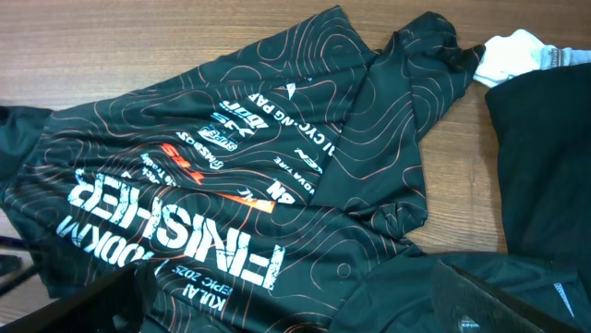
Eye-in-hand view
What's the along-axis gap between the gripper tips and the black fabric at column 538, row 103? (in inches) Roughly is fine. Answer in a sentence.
In the gripper's forward direction, the gap from the tips to the black fabric at column 538, row 103 measures 10 in.
